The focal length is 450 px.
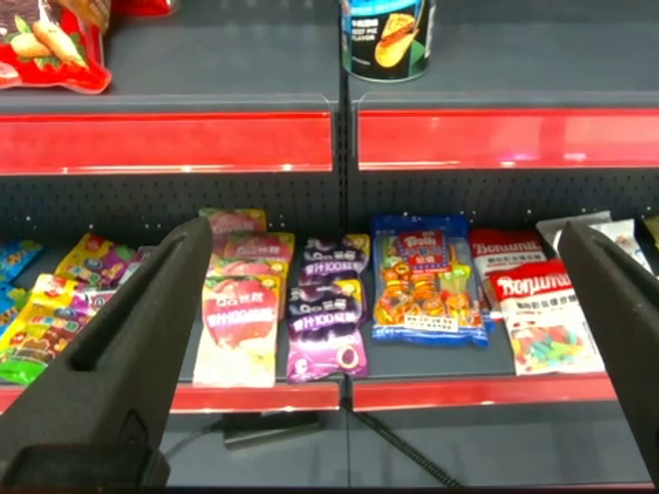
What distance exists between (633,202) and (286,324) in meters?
0.637

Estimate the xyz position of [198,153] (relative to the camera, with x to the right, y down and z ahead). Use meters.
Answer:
(-0.090, -0.065, 0.316)

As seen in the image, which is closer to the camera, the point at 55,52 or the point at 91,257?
the point at 55,52

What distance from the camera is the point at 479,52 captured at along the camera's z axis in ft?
1.171

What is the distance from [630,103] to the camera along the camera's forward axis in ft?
0.953

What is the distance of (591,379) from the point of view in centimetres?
59.8

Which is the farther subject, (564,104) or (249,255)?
(249,255)

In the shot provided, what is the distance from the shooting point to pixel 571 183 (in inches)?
28.79

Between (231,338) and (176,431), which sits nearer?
(231,338)

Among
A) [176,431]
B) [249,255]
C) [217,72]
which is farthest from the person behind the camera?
[176,431]

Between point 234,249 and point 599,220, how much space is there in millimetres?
610

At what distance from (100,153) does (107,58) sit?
0.322 ft

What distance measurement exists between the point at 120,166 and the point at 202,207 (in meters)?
0.459

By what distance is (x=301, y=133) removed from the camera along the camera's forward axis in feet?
1.009

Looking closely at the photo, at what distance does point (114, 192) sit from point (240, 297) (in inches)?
11.92

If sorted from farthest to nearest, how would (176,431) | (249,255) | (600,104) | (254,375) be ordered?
1. (176,431)
2. (249,255)
3. (254,375)
4. (600,104)

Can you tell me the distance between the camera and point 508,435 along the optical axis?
905 millimetres

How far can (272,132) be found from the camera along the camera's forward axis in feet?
1.011

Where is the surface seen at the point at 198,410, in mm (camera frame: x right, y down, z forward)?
(-177, 224, 616)

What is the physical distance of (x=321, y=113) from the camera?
30.3cm

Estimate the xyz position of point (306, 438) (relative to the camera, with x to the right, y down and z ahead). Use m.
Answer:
(-0.044, 0.390, 0.905)

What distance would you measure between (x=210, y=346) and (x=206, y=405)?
3.10 inches

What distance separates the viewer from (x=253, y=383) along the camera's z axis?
602mm
